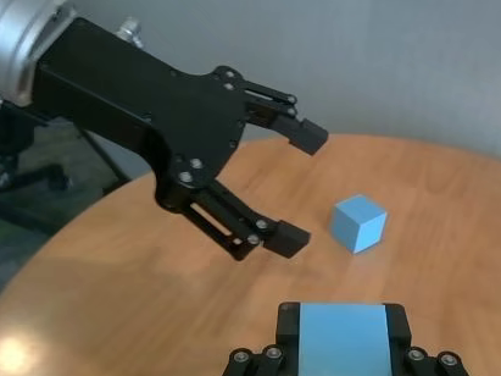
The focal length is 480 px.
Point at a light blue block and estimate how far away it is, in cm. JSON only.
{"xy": [344, 337], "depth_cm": 14.8}
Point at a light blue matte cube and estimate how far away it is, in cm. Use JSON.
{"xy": [360, 219], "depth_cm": 37.1}
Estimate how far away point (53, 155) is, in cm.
176.2
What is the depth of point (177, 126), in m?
0.23
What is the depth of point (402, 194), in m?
0.47
